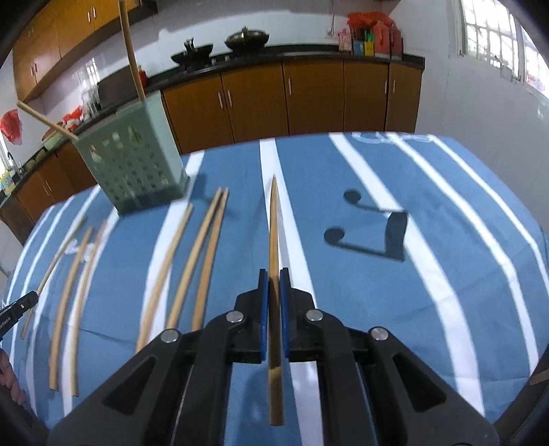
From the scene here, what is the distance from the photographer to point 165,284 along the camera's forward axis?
18.0 centimetres

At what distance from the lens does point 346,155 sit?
311mm

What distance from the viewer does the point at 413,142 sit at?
34.6cm

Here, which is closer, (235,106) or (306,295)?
(306,295)

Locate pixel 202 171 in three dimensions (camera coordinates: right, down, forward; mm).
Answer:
(-114, -83, 317)

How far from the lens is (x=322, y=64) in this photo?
3.397ft

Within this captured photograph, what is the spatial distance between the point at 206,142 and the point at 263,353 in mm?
1448

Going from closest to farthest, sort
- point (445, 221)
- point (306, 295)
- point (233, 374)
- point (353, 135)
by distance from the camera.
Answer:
point (306, 295), point (233, 374), point (445, 221), point (353, 135)

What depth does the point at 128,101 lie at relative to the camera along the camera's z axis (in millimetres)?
956

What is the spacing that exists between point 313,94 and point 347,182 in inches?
48.29

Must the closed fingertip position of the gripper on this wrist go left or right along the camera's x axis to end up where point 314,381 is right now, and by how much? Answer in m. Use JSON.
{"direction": "right", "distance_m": 0.027}

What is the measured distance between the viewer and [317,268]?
17.9 cm

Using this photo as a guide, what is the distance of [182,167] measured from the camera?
0.278m

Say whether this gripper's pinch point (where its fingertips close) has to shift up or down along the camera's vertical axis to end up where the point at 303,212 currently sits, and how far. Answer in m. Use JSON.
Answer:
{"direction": "up", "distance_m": 0.049}

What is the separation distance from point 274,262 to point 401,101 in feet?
5.896

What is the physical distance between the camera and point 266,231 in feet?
0.708

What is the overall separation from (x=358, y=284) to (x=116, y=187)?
32.0cm

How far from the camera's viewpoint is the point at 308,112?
1275 mm

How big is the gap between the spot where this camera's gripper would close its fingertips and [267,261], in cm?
6.0

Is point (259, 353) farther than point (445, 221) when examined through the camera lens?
No

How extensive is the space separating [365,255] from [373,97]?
1.552 m

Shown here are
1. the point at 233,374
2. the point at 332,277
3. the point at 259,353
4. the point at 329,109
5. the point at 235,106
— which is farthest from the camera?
the point at 329,109

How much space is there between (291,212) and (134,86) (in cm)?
195.5

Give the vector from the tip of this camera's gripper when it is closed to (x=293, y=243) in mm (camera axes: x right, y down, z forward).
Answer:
(18, -18, 72)

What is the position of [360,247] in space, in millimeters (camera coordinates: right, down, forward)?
(83, 23, 188)

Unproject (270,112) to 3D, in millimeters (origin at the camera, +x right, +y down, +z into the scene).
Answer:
(-22, -725, 1238)

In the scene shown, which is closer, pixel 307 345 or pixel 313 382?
pixel 307 345
